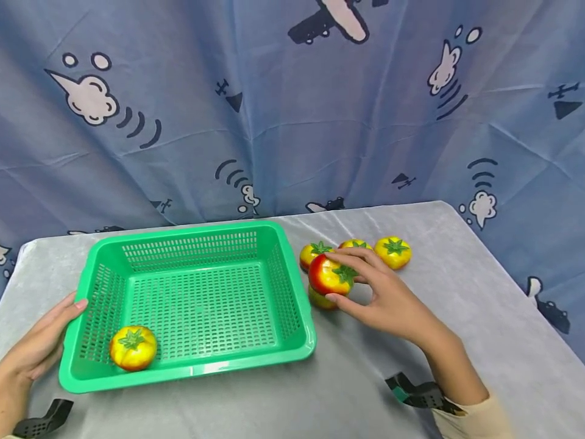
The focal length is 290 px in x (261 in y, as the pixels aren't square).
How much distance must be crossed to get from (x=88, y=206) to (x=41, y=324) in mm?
281

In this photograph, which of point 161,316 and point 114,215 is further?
point 114,215

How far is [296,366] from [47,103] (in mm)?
589

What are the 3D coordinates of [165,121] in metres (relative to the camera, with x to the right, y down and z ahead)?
(-0.213, -0.182, 0.466)

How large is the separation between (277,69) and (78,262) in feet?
1.872

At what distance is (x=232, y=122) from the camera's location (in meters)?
0.479

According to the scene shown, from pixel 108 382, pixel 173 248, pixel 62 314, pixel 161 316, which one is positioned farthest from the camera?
pixel 173 248

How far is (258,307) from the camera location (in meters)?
0.536

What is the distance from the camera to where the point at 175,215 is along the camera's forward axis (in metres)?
0.634

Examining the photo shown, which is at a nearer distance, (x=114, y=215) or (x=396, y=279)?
(x=396, y=279)

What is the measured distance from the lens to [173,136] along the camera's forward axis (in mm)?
492

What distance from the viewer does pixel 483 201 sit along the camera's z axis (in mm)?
684

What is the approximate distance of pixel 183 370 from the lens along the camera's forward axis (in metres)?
0.366

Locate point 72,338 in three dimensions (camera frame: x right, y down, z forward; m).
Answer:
(-0.308, 0.187, 0.370)

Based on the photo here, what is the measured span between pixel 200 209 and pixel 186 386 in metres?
0.379

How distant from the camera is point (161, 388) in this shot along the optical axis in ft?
1.411

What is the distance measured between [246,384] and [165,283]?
250 millimetres

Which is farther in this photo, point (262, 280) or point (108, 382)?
point (262, 280)

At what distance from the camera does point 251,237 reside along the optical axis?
0.569 m

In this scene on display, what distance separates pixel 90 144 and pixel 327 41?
0.423 meters

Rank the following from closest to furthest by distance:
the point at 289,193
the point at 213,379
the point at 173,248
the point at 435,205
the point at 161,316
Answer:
the point at 213,379, the point at 161,316, the point at 173,248, the point at 289,193, the point at 435,205

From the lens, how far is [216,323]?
508 mm

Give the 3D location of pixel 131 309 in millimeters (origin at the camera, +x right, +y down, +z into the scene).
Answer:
(-300, 186, 508)
